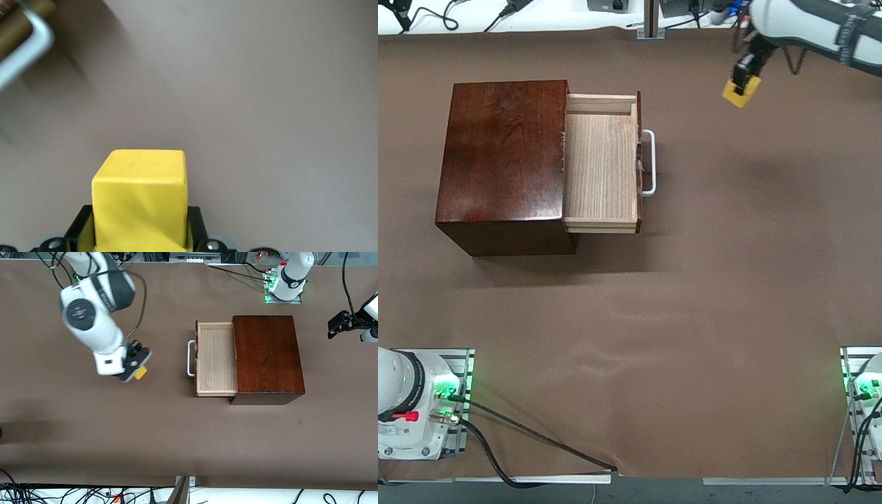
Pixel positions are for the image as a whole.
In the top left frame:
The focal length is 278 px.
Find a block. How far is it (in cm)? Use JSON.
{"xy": [140, 205], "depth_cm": 13.8}
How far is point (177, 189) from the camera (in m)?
0.135
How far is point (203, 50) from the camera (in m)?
0.409
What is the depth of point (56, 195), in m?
0.456
